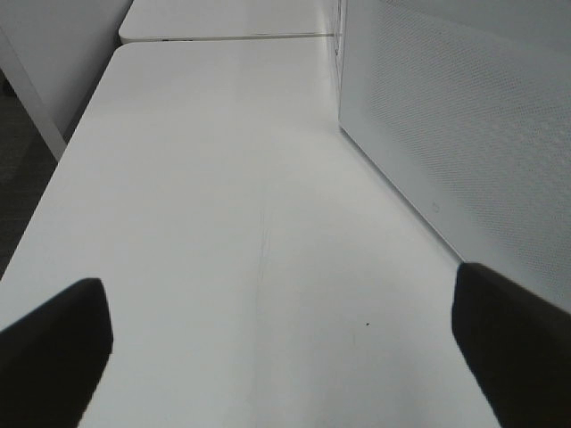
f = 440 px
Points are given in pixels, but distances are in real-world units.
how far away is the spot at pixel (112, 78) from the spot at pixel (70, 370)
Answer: Around 61.6 cm
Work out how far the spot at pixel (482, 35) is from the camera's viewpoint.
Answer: Around 29.3 cm
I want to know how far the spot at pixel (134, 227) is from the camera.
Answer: Around 45.6 cm
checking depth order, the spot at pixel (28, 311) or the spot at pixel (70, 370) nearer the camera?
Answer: The spot at pixel (70, 370)
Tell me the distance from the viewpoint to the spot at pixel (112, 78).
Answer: Around 64.5 cm
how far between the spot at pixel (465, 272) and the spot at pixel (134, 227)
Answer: Around 39.7 cm
